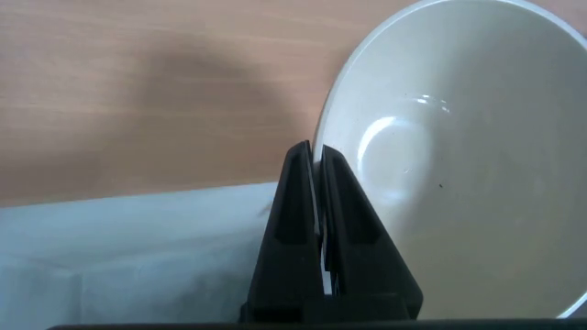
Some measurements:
### If I'm looking through this camera, how far away is the big bowl near (x=459, y=156)? A rough figure will do.
7 inches

### which is deeper pixel (x=434, y=60) or pixel (x=146, y=146)
pixel (x=146, y=146)

### Give the depth of pixel (x=529, y=102) relative to the camera. A rough figure will do.
6 inches

### How far is pixel (x=219, y=85) from where the picture was taken? A rough figure will do.
9 inches

### distance from camera to pixel (x=73, y=192)? A rough figure will do.
7 inches

### Kindly provide the distance between pixel (x=434, y=60) and the big bowl near (x=459, y=156). A rough figure will do.
2 inches

### Estimate, in the real 3D scene, the distance from pixel (x=73, y=192) to pixel (x=219, y=85). A rough figure will do.
5 inches

### Depth to pixel (x=515, y=146), please. A rough figure will do.
6 inches

